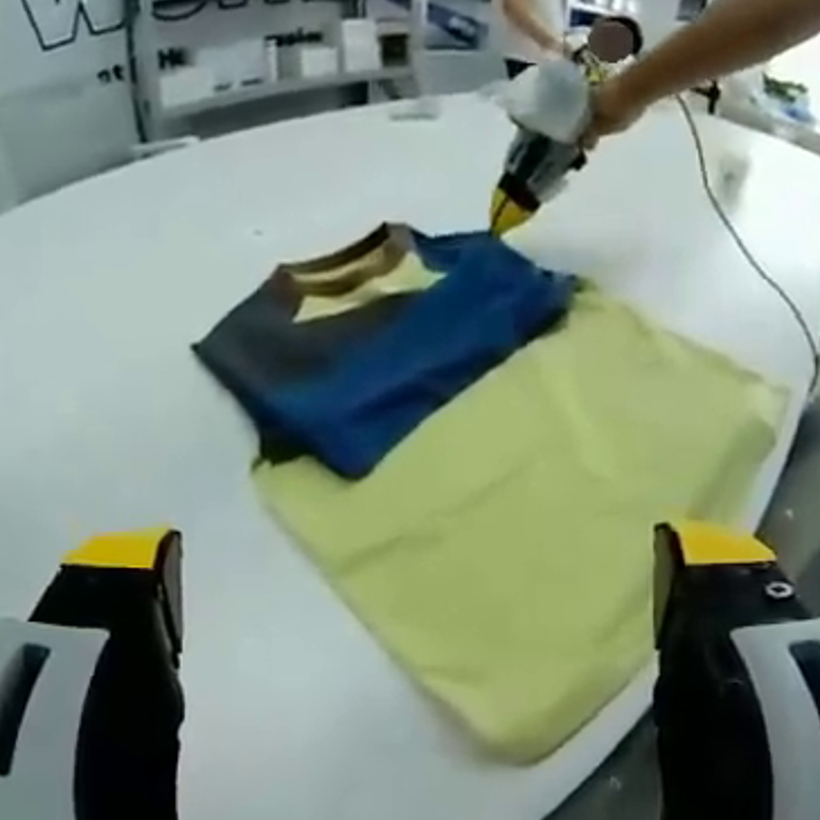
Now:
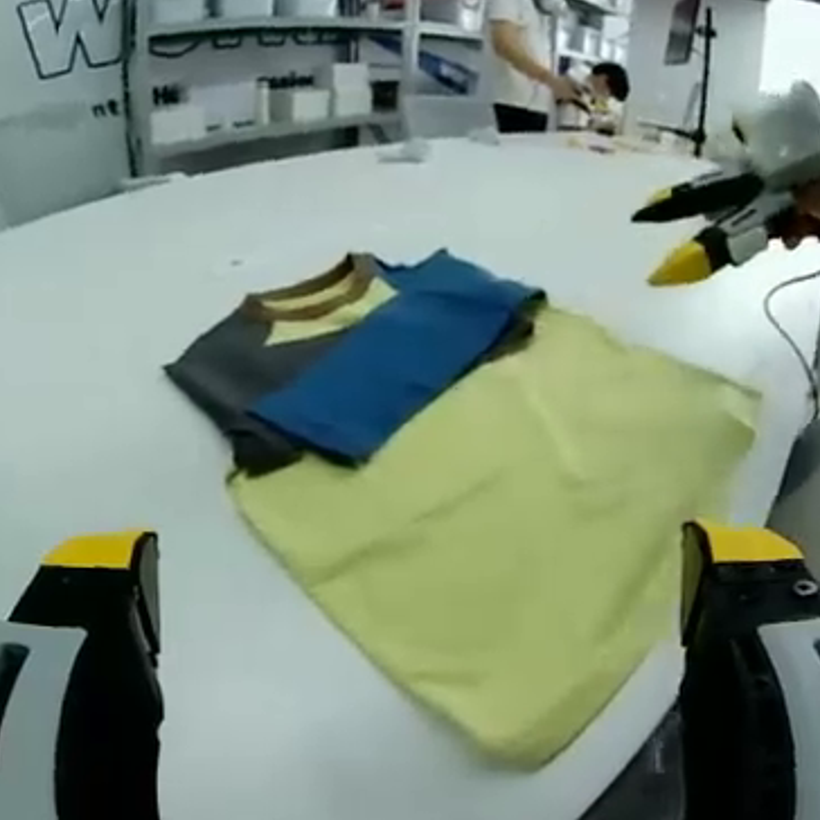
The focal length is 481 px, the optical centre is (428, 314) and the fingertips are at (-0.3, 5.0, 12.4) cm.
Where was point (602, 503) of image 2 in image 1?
[616, 499]
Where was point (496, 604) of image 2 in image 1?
[511, 599]
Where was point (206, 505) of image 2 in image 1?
[231, 494]
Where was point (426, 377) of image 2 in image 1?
[454, 362]
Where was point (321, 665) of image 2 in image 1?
[342, 657]
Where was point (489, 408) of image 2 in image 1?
[516, 399]
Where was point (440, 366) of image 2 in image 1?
[468, 350]
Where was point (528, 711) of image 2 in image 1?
[530, 707]
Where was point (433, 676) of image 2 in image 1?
[444, 672]
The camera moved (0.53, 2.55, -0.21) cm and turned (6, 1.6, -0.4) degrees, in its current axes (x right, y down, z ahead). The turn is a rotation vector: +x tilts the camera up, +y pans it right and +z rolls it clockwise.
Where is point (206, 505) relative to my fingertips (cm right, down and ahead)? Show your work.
In image 1: (231, 494)
Lens distortion: too large to triangulate
Depth ≈ 24.9 cm
Right of the camera ≈ -13.3 cm
Down from the camera ≈ 11.4 cm
From the fingertips = (right, down, depth) - fingertips = (-13.3, 11.4, 24.9) - (-0.3, 5.0, 12.4) = (-13.0, 6.4, 12.5) cm
Between the fingers? no
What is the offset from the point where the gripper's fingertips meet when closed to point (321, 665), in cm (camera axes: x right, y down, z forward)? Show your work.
In image 1: (342, 657)
Lens distortion: large, but it has little effect on this depth
Without the rotation = (342, 657) rotated by (-6, -1.6, 0.4) degrees = (317, 741)
Disparity in y = 741 - 665 = 76 px
Pixels from centre = 741 - 314 = 427 px
Depth = (focal length × move down - pixels from centre × move ahead) / disparity = (481 × 2.55 - 427 × (-0.21)) / 76 = (1226.55 - (-89.67)) / 76 = 1316.22 / 76 = 17.3 cm
Right of the camera ≈ -5.0 cm
Down from the camera ≈ 16.1 cm
From the fingertips = (right, down, depth) - fingertips = (-5.0, 16.1, 17.3) - (-0.3, 5.0, 12.4) = (-4.7, 11.1, 4.9) cm
Between the fingers? no
